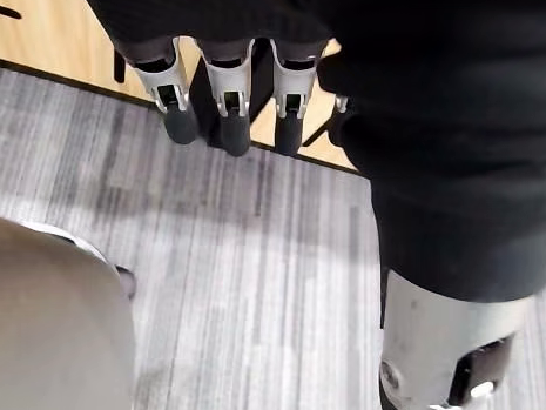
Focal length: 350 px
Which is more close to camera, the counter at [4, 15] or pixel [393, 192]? Pixel [393, 192]
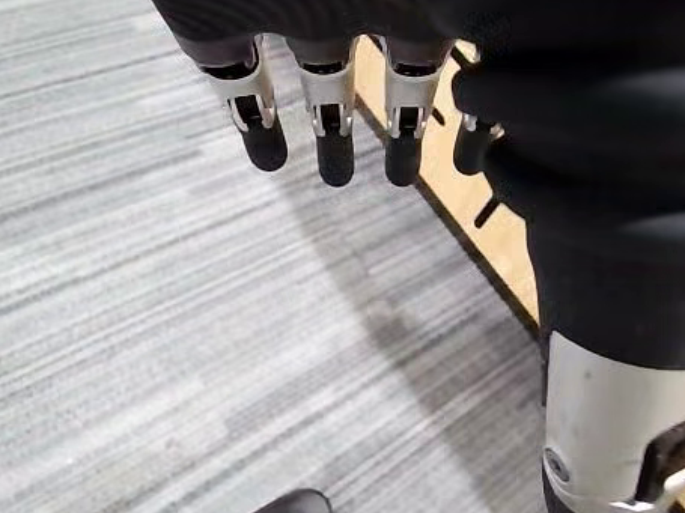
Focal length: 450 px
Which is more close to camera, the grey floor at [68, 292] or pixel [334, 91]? Pixel [334, 91]
